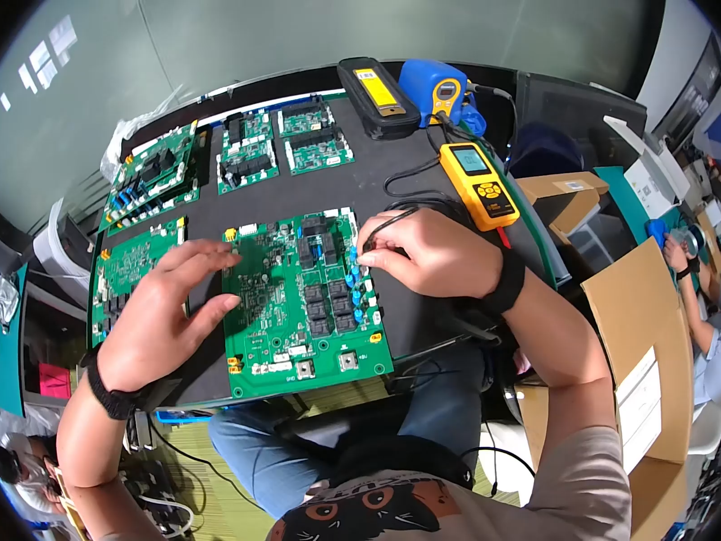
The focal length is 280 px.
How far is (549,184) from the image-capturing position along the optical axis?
1.554ft

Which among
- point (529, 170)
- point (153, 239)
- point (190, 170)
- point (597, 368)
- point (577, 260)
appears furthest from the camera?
point (577, 260)

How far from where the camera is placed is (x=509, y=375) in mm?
599

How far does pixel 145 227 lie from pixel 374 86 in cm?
44.0

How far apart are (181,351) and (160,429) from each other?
1.058 metres

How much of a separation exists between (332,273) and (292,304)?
0.181 feet

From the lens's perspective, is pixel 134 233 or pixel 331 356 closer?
pixel 331 356

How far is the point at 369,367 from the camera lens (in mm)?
270

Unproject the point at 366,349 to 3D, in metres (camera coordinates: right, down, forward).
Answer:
(0.006, 0.081, 0.278)

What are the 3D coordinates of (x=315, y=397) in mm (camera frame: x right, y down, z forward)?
(-180, 504, 1010)

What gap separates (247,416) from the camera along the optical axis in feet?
1.886

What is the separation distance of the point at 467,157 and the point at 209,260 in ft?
1.182

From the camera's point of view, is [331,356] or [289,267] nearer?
[331,356]

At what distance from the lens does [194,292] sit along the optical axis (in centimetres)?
29.6

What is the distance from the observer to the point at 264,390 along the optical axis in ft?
0.834

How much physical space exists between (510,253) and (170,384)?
42.7cm

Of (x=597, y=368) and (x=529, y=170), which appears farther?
(x=529, y=170)

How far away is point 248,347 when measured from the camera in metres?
0.272

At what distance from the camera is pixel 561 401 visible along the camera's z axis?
232 mm

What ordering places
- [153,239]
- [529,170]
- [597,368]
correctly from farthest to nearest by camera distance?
[529,170] → [153,239] → [597,368]

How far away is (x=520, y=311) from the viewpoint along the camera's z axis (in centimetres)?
21.3

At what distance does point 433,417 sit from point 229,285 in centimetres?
49.4

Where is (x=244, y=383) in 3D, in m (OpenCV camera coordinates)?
(-0.122, 0.117, 0.254)
